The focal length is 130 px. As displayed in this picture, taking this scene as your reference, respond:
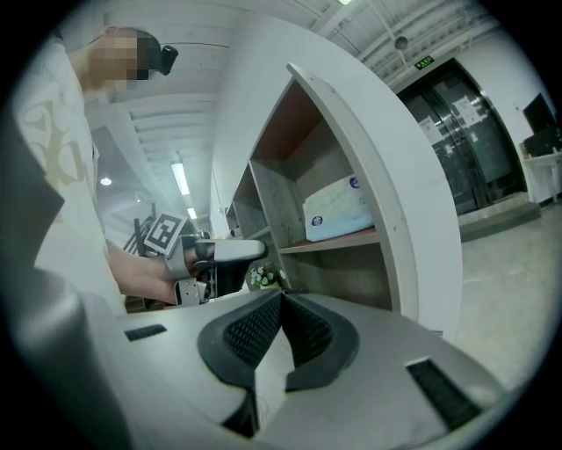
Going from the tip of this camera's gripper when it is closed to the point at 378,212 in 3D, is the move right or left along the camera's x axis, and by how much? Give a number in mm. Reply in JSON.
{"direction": "right", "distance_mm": 113}

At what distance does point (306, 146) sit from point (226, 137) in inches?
40.56

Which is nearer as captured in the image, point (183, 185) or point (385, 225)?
point (385, 225)

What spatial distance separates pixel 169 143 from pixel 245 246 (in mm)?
2448

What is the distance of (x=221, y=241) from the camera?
184mm

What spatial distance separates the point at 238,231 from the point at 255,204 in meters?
0.168

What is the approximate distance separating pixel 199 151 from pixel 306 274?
2518 millimetres

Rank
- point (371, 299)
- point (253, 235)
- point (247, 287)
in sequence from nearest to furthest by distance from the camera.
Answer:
1. point (371, 299)
2. point (253, 235)
3. point (247, 287)

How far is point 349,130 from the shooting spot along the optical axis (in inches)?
5.73

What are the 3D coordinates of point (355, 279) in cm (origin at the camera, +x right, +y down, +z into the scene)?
(19.5, 15.3, 30.8)

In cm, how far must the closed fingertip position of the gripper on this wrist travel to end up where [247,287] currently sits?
99.5

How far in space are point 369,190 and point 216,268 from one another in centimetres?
24.7

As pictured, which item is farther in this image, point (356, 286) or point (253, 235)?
point (253, 235)

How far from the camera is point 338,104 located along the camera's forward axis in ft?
0.578

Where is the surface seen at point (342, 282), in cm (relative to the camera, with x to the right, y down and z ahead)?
(17.5, 17.7, 34.5)

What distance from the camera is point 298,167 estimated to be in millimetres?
393

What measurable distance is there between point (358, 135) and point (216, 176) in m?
1.965

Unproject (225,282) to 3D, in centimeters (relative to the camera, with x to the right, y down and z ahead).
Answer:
(-9.8, 10.6, 20.8)

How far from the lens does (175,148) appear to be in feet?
5.316

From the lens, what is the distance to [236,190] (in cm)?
54.6

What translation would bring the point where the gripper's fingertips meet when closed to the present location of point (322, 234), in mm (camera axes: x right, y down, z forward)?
(80, -30, 121)

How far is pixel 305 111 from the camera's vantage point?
23.8 centimetres

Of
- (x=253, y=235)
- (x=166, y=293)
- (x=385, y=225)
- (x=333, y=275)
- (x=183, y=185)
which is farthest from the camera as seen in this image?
(x=183, y=185)

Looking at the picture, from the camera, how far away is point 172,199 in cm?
277.3

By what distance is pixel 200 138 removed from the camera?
5.495 feet

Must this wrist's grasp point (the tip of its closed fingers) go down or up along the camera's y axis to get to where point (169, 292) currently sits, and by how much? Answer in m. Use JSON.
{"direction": "down", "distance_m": 0.055}

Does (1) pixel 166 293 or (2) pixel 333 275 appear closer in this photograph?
(1) pixel 166 293
